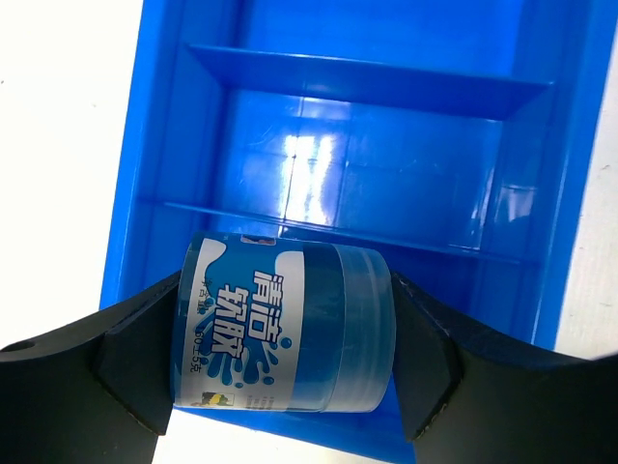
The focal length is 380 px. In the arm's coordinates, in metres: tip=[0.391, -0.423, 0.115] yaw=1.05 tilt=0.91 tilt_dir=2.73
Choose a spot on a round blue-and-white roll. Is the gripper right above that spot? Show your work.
Round blue-and-white roll: pixel (285, 330)
Going straight down, the gripper lands at: (288, 278)
Error right in the picture ≈ 0.006 m
Error up in the picture ≈ -0.011 m
Picture right, in the arm's axes = (cos(yaw), sin(yaw)) = (cos(1.05), sin(1.05)) = (0.498, 0.867)
Picture up, in the arm's axes = (-sin(yaw), cos(yaw)) = (-0.867, 0.498)
Move = error right × picture right + error up × picture up = 0.006 × (0.498, 0.867) + (-0.011) × (-0.867, 0.498) = (0.013, 0.000) m
Goal = tip + move = (0.391, -0.423) + (0.013, 0.000) = (0.404, -0.423) m
Distance to move = √(0.013² + 0.000²) = 0.013 m
Lined up (within 0.02 m)? 0.013 < 0.02, so yes
